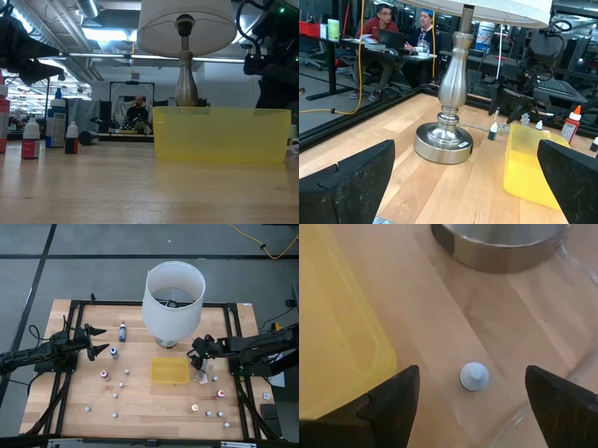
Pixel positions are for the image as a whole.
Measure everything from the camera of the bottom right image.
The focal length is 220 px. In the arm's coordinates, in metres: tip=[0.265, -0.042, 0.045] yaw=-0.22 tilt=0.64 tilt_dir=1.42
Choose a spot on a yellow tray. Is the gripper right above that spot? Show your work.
Yellow tray: at (299, 324)
Going straight down, the gripper lands at: (471, 388)
Gap right in the picture ≈ -0.139 m
Gap up in the picture ≈ 0.052 m
Picture right, in the arm's axes = (cos(yaw), sin(yaw)) = (cos(-0.22), sin(-0.22)) = (0.976, -0.218)
Picture up, in the arm's axes = (-sin(yaw), cos(yaw)) = (0.218, 0.976)
Move = gap right * picture right + gap up * picture up = -0.139 * (0.976, -0.218) + 0.052 * (0.218, 0.976) = (-0.124, 0.081) m
New position = tip + move = (0.265, -0.042) + (-0.124, 0.081) = (0.141, 0.039) m
Length of the move = sqrt((-0.124)^2 + 0.081^2) = 0.148 m
Lined up (within 0.02 m)? 0.148 >= 0.02, so no
